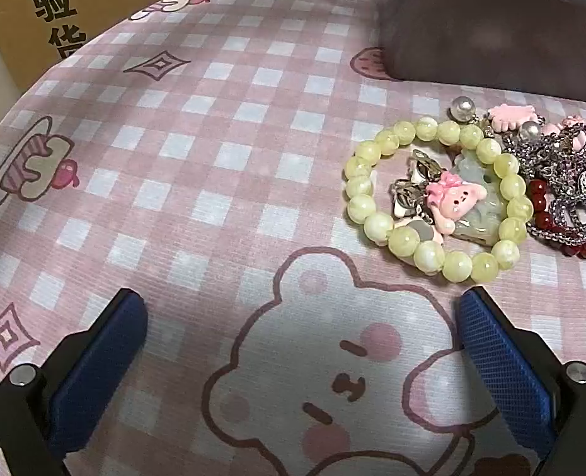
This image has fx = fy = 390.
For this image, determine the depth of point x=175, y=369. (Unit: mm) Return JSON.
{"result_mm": 107}
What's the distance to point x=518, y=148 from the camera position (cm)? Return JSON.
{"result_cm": 13.8}
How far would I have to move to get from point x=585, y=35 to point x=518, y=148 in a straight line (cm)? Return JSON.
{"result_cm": 6.8}
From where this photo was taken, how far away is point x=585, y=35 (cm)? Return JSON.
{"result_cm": 12.1}
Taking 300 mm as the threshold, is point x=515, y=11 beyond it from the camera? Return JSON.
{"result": false}
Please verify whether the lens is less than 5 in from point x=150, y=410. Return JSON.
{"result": true}
